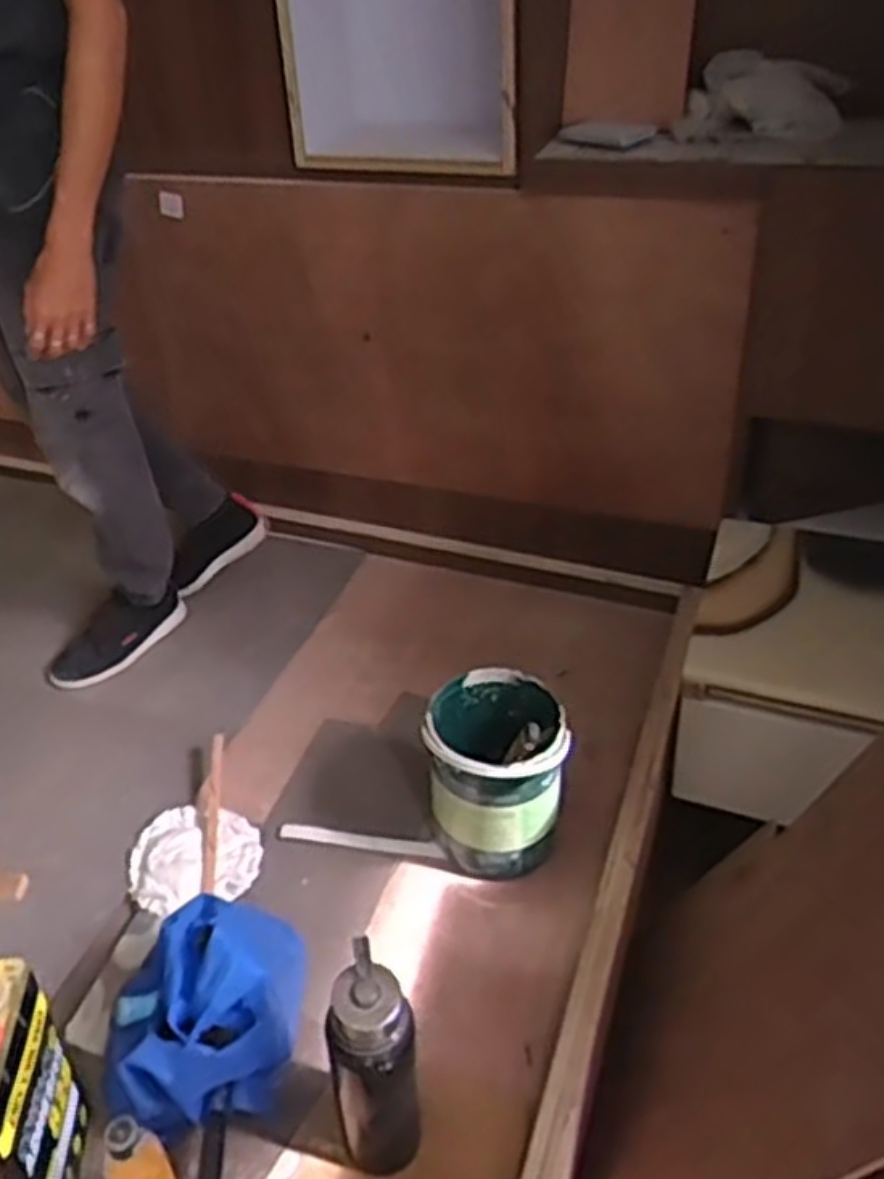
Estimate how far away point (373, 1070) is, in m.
0.919
